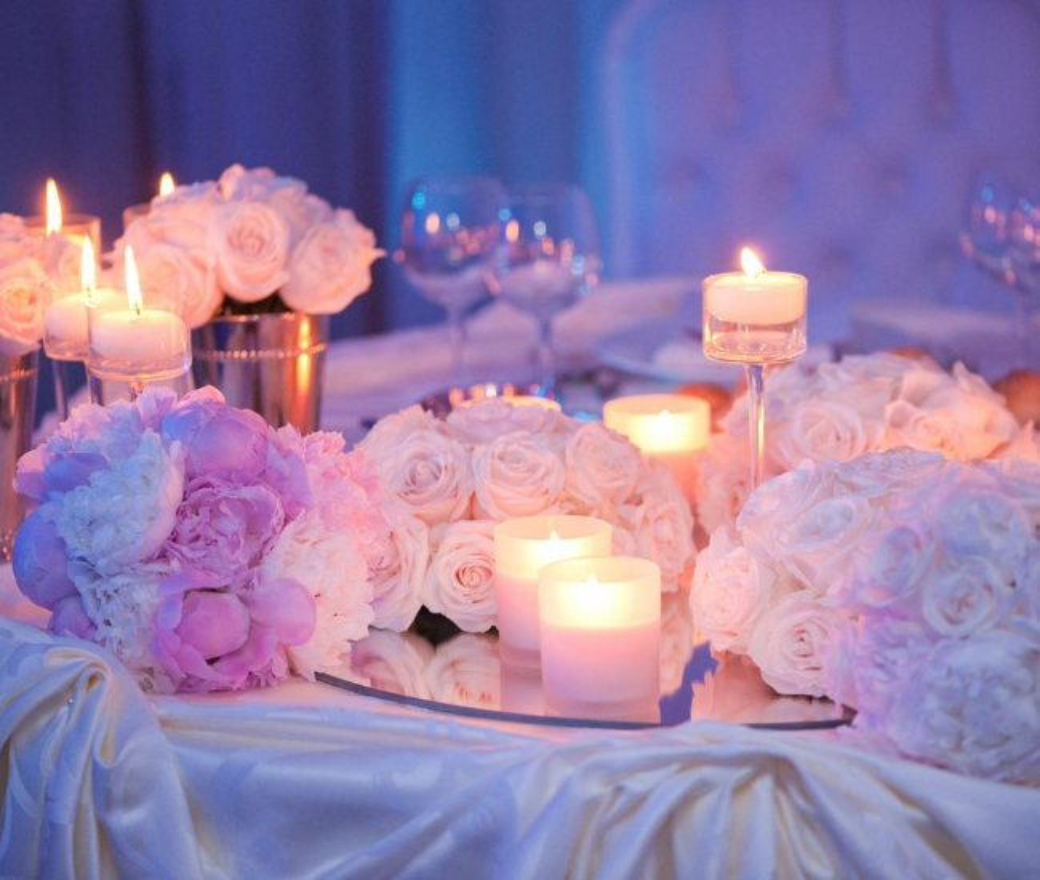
<question>How wide should I open the fingers to get around the glass candle holder at <754, 335>?</question>
<answer>Approx. 0.07 m</answer>
<question>Roughly how long would you say the white rose ball arrangement at <860, 423> is?</question>
<answer>Approx. 0.22 m</answer>
<question>how big is the wine glass at <546, 260> lengthwise</question>
<answer>Approx. 0.20 m</answer>
<question>How wide do my fingers need to spread to hold the wine glass at <546, 260>?</question>
<answer>Approx. 0.10 m</answer>
<question>For this image, determine the depth of the wine glass at <546, 260>.</question>
<answer>Approx. 2.28 m</answer>
